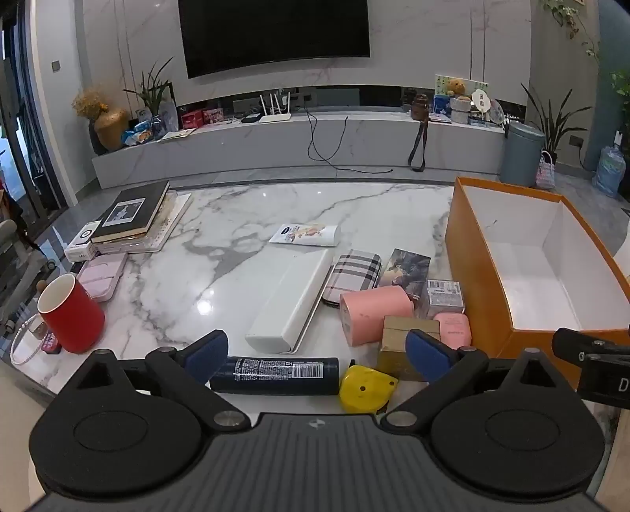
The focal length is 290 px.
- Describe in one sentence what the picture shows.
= A gripper is in front of a marble-patterned table holding a red mug, books, an open orange box and various small items, with a wall-mounted screen in the background.
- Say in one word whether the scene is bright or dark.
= Bright
- How far away from the viewer does the gold carton at pixel x=394, y=339 sit in millimetres?
= 263
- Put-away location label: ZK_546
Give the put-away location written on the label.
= The put-away location is ZK_546.
- Estimate depth: the dark spray can at pixel x=276, y=374. Report lengths in millimetres.
= 270
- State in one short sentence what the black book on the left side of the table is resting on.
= The black book is resting on other books or flat items on the table.
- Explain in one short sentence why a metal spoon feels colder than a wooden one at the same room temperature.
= Metal conducts heat away from your hand faster than wood does.
